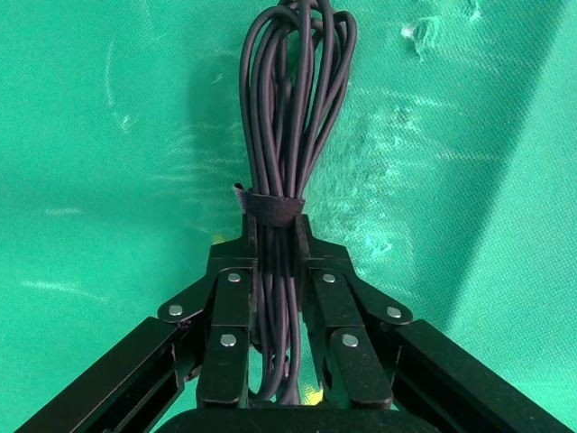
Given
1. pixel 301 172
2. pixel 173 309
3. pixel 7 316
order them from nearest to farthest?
pixel 173 309
pixel 301 172
pixel 7 316

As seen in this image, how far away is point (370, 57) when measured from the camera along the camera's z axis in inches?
6.62

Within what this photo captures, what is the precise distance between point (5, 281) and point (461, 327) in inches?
8.92

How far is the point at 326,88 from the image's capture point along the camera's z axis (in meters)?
0.15

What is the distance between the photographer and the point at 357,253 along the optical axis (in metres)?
0.18

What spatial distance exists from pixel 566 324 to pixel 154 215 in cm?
19.4

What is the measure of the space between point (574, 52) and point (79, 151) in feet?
0.71

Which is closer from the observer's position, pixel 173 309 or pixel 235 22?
pixel 173 309

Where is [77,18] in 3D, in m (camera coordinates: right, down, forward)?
(-0.095, -0.089, 0.169)

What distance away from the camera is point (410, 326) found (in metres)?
0.10

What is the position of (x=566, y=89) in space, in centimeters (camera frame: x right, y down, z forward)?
(11.2, -5.1, 16.9)

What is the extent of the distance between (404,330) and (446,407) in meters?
0.02

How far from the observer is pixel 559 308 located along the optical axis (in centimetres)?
18.3

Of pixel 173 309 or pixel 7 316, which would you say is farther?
pixel 7 316

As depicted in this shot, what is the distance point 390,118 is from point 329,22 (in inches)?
1.91

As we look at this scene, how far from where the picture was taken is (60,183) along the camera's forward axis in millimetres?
181

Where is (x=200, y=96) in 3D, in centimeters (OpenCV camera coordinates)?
(-3.9, -5.3, 17.3)

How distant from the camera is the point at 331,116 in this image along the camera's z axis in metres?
0.15

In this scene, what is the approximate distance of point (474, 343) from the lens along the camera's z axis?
0.19 meters

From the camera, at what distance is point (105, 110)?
6.89 inches

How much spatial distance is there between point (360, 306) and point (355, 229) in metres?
0.07

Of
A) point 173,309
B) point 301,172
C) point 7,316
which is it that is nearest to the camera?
point 173,309

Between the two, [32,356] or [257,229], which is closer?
[257,229]
